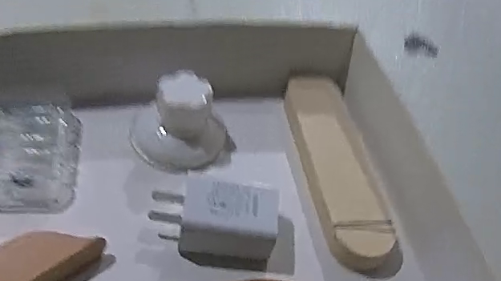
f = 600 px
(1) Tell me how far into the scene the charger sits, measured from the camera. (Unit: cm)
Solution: It's about 28.0 cm away.
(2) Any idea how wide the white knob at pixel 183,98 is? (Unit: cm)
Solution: That'd be about 3.0 cm.
